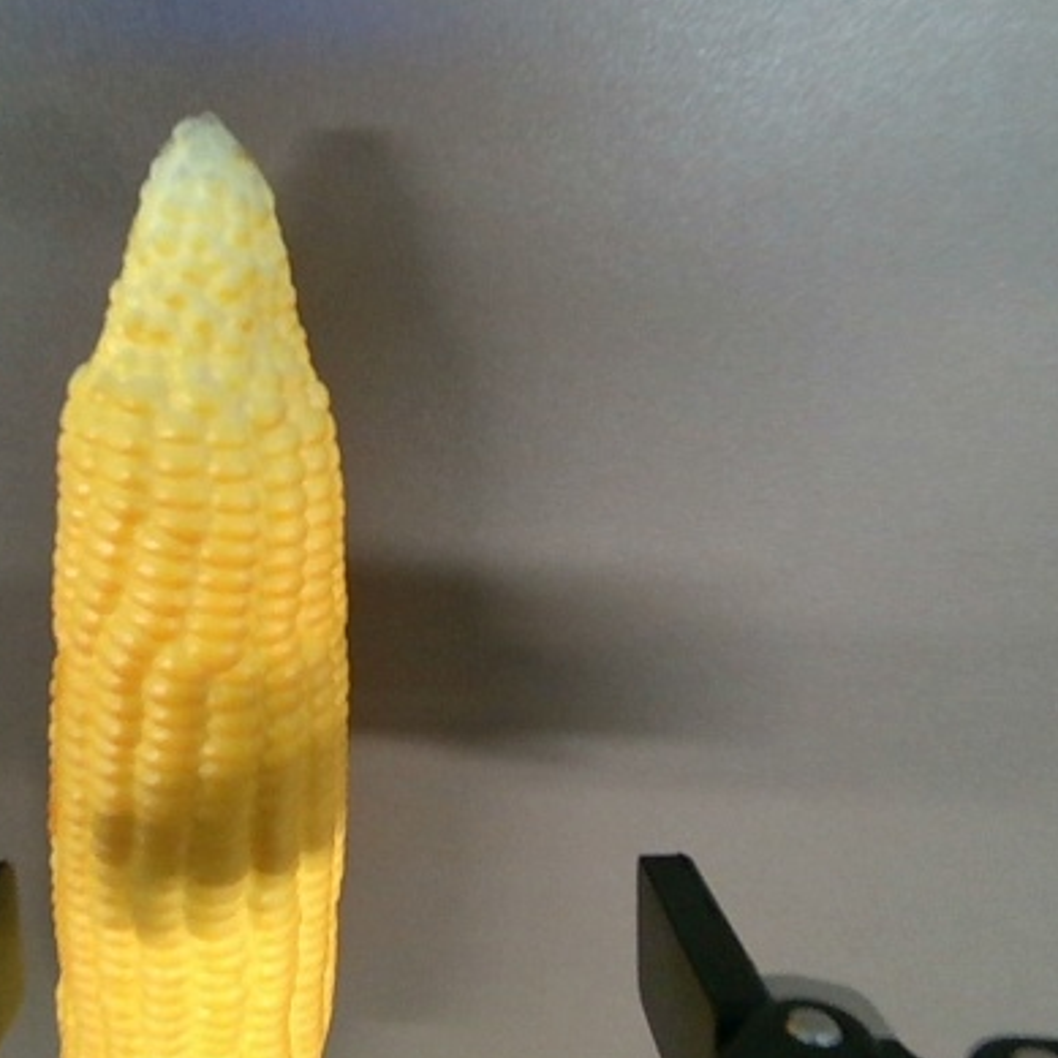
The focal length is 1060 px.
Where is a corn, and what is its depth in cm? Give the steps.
Pixel: (197, 694)
Edges: (55, 625), (343, 629)
Span in pixels = √((343 - 55)² + (629 - 625)²) = 288 px
Real span ≈ 4.0 cm
Distance = focal length · real span / span in pixels = 1060 · 4.0 / 288 = 14.7 cm
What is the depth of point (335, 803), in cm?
16.0
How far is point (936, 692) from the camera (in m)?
0.19
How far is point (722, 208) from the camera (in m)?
0.15
